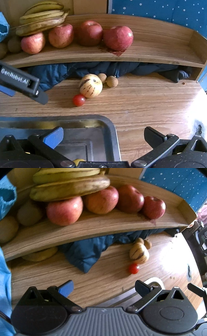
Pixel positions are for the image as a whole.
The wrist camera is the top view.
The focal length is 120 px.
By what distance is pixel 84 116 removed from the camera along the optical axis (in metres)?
0.224

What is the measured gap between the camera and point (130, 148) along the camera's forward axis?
195 millimetres

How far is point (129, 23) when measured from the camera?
0.316 metres

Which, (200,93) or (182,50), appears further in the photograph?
(182,50)

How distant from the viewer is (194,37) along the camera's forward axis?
31.6 cm

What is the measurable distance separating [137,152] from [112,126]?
0.066 meters

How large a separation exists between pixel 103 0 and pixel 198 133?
0.398 m

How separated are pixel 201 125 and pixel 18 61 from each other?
48.4 cm

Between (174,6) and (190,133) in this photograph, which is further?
(174,6)

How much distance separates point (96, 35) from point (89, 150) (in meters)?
0.239

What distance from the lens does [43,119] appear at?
0.213 m

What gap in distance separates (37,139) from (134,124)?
0.193 metres

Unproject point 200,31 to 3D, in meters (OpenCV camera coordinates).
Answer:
(0.329, -0.192, 0.306)

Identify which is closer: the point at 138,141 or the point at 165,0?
the point at 138,141

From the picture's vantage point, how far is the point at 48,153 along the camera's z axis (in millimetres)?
59

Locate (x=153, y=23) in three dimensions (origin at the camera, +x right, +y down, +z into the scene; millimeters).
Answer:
(142, -179, 315)

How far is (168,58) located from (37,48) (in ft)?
1.064

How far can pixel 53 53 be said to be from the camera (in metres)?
0.282

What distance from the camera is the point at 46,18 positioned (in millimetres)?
241

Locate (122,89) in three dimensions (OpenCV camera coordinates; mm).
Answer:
(44, 12, 295)

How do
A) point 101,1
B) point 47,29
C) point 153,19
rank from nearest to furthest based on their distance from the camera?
point 47,29 → point 101,1 → point 153,19

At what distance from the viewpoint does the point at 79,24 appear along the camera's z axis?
1.003ft

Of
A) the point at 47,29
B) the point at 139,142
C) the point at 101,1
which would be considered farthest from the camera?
the point at 101,1
